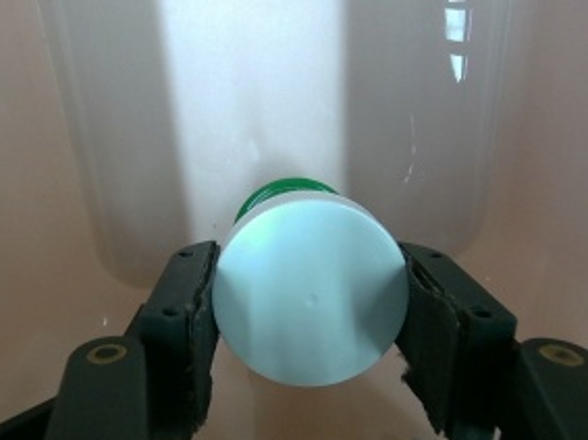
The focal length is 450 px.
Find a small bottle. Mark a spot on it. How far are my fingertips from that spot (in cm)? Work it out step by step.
Where the fingertips would meet: at (300, 274), depth: about 11.2 cm
Small bottle: at (310, 281), depth: about 8.9 cm
Forward = object depth - fingertip depth = 8.9 - 11.2 = -2.3 cm
Right of the fingertips: about 0.0 cm
Down from the fingertips: about 0.0 cm
Distance = sqrt(forward^2 + right^2 + down^2) = sqrt((-2.3)^2 + 0.0^2 + 0.0^2) = 2.3 cm
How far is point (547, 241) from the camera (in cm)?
17.3
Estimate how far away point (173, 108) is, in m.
0.147
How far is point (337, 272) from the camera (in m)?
0.088
